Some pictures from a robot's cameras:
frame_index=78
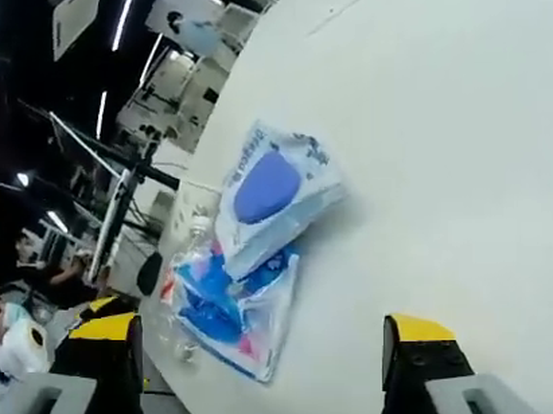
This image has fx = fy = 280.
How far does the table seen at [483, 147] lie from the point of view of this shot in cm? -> 12.7 centimeters
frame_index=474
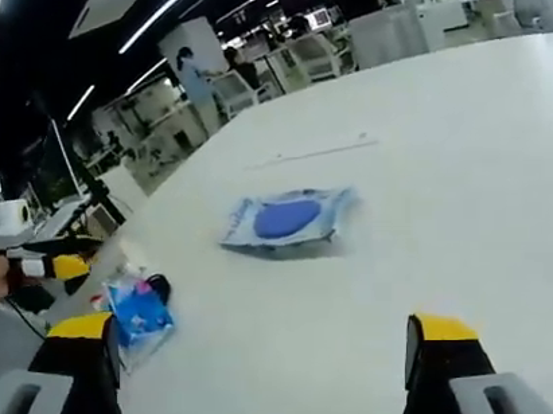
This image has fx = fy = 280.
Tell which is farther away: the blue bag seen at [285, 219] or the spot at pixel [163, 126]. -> the spot at pixel [163, 126]
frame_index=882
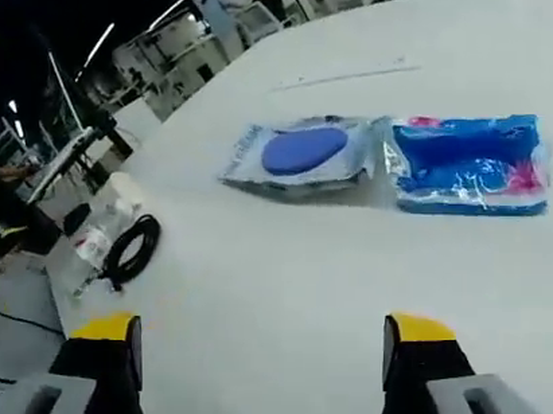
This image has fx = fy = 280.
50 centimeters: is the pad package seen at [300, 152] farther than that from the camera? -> nope
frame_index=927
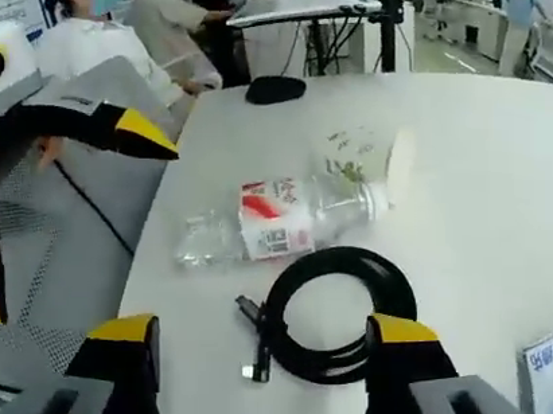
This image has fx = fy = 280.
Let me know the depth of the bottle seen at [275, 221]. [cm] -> 19.6 centimeters
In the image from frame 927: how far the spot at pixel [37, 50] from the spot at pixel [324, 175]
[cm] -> 76.5 centimeters
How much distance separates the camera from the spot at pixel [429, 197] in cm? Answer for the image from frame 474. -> 32.1 centimeters
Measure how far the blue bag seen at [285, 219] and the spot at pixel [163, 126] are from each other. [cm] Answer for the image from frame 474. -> 514.8 centimeters
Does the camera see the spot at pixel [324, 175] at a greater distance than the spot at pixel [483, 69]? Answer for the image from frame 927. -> nope
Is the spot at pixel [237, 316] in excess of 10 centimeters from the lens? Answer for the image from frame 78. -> yep
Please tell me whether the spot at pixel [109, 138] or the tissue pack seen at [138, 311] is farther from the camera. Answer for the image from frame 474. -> the spot at pixel [109, 138]
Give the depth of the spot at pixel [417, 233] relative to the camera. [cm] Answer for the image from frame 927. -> 23.0 centimeters
